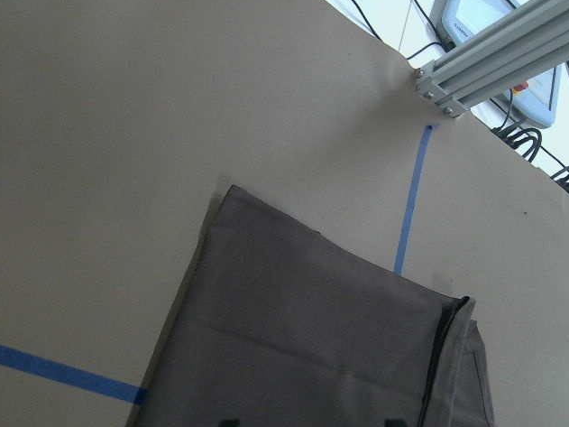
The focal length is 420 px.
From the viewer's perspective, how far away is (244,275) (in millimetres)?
328

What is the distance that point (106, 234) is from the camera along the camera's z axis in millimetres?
287

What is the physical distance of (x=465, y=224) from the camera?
1.567ft

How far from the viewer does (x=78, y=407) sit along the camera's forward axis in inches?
10.10

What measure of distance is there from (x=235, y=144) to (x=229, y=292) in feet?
0.40

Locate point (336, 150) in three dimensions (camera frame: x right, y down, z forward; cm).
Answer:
(5.1, -6.1, 40.6)

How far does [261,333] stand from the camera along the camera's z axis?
12.80 inches

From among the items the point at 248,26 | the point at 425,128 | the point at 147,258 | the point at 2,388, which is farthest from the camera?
the point at 425,128

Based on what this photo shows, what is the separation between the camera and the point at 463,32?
0.69 metres

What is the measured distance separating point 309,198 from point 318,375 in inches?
5.91

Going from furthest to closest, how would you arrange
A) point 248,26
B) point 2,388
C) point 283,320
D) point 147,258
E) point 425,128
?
point 425,128, point 248,26, point 283,320, point 147,258, point 2,388

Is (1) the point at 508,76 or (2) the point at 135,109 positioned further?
(1) the point at 508,76

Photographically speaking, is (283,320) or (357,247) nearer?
(283,320)

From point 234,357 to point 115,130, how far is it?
18.8cm

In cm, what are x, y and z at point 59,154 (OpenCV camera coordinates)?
(-15.2, -4.0, 28.3)

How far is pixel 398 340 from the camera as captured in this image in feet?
1.28

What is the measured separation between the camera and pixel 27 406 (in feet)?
0.80

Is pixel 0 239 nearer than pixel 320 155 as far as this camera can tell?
Yes

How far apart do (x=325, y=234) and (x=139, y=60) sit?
0.690 ft

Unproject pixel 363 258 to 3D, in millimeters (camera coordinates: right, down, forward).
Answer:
(74, 42, 393)

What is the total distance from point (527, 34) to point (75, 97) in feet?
1.25

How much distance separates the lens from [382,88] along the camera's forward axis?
456 mm

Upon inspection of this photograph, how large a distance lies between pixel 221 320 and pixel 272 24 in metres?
0.28
